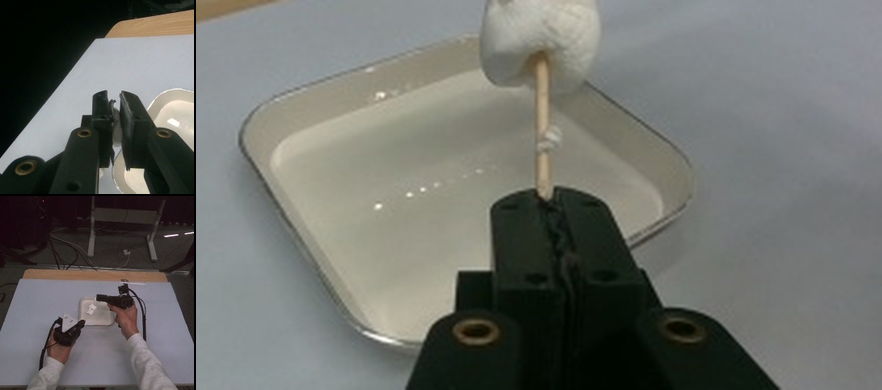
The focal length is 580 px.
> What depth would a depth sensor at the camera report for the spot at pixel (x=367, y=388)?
0.179 m.
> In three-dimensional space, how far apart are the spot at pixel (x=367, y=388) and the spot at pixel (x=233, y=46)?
0.228 m.
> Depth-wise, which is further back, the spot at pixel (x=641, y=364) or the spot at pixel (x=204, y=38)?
The spot at pixel (x=204, y=38).
